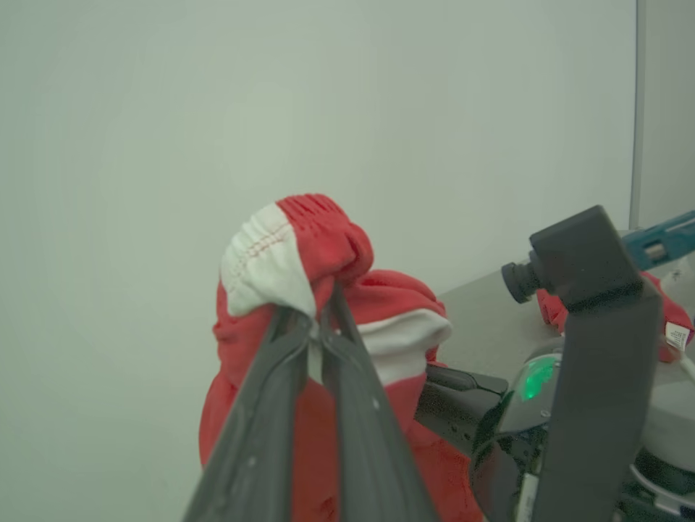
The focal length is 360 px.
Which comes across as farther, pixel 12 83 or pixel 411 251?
pixel 411 251

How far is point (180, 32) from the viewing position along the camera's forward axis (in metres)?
0.48

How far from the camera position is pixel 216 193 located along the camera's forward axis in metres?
0.56

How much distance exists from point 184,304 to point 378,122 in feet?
1.65

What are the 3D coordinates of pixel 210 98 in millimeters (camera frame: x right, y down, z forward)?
(-208, -246, 523)

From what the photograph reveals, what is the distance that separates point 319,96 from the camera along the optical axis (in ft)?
2.06

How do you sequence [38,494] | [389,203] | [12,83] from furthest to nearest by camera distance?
1. [389,203]
2. [38,494]
3. [12,83]

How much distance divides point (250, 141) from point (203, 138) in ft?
0.25

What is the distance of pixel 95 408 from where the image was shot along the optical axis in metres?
0.49

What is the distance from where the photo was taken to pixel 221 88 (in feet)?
1.74

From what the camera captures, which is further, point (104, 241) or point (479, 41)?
point (479, 41)

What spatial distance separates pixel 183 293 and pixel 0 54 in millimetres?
381

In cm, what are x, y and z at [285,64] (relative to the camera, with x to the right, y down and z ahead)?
(-10.2, -32.3, 58.1)

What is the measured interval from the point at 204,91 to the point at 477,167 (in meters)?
0.66

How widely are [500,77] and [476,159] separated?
0.665 ft

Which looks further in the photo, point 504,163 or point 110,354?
point 504,163

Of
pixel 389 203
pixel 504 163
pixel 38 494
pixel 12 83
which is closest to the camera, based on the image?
pixel 12 83

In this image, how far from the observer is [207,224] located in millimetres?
555

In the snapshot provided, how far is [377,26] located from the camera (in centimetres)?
66.7

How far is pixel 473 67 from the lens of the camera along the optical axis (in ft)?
2.72

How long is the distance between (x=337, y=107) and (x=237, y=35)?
8.07 inches

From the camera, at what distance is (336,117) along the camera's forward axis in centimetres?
65.8

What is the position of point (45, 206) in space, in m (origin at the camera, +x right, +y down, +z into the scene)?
(-0.400, -0.074, 0.423)
